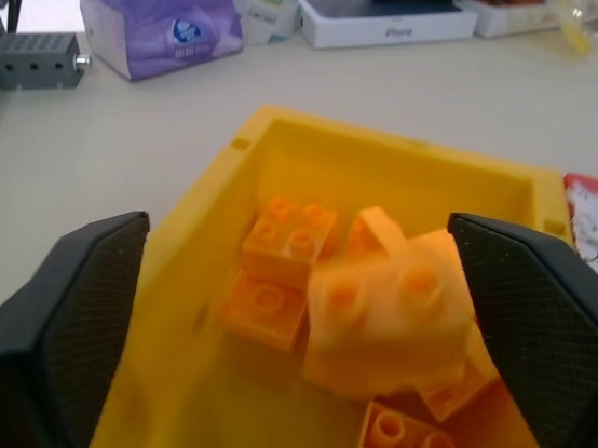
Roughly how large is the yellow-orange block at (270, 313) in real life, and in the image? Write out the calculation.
Physical size ≈ 3.2 cm
Endpoints: (228, 297), (302, 325)
Size in pixels = sqrt((302 - 228)^2 + (325 - 297)^2) = 79 px
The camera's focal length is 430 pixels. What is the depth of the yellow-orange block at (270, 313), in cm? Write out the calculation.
Distance from the camera = focal length * physical size / size in pixels = 430 * 3.2 / 79 = 17.4 cm
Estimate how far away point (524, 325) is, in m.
0.075
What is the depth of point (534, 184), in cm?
14.8
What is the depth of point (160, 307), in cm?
12.6
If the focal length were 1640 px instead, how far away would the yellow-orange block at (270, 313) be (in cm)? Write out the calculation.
Distance from the camera = focal length * physical size / size in pixels = 1640 * 3.2 / 79 = 66.4 cm
